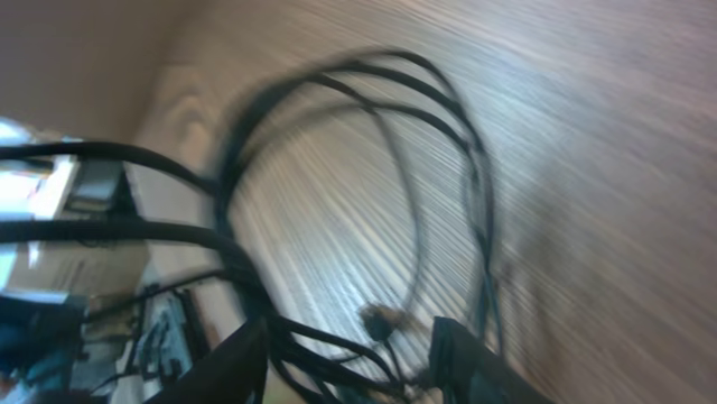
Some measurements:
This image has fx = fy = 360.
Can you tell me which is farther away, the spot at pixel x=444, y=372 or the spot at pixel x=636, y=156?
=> the spot at pixel x=636, y=156
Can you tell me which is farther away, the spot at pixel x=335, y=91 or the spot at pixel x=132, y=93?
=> the spot at pixel x=132, y=93
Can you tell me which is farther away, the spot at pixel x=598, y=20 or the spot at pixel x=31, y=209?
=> the spot at pixel x=31, y=209
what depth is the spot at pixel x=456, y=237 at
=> 21.0 cm
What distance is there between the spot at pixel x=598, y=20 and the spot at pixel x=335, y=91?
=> 18.7 cm
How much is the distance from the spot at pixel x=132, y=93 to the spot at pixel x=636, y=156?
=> 70.4 cm
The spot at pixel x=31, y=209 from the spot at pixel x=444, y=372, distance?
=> 244.8 cm
